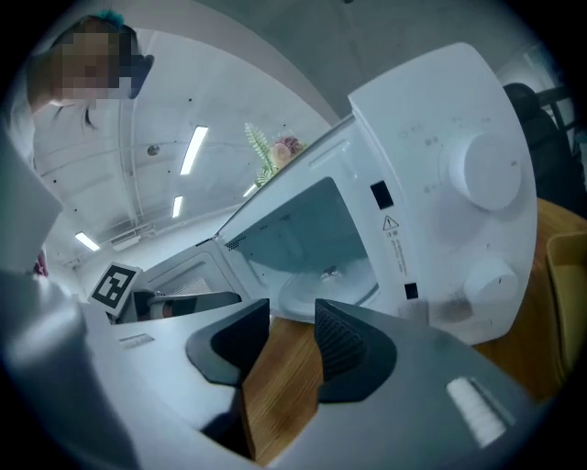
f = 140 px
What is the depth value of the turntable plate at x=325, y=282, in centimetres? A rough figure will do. 29 centimeters
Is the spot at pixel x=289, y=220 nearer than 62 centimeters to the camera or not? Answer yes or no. yes
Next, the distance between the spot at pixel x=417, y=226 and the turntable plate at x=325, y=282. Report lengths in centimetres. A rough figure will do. 24 centimeters
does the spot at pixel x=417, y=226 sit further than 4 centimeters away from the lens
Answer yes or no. yes
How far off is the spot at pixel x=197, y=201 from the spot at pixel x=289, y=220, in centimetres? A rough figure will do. 513 centimeters
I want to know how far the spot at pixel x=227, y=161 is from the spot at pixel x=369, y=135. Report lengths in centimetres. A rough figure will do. 440 centimeters
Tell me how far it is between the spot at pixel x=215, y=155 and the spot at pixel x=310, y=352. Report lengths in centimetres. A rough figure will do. 420 centimeters
